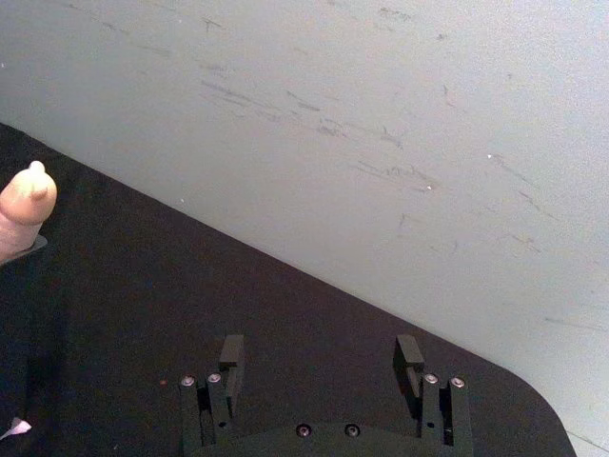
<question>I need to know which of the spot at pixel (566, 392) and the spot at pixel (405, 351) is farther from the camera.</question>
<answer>the spot at pixel (566, 392)</answer>
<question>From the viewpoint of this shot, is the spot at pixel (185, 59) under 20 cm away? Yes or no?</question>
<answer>no</answer>
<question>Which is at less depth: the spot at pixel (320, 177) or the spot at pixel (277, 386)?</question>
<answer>the spot at pixel (277, 386)</answer>
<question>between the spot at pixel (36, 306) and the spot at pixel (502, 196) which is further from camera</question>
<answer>the spot at pixel (502, 196)</answer>
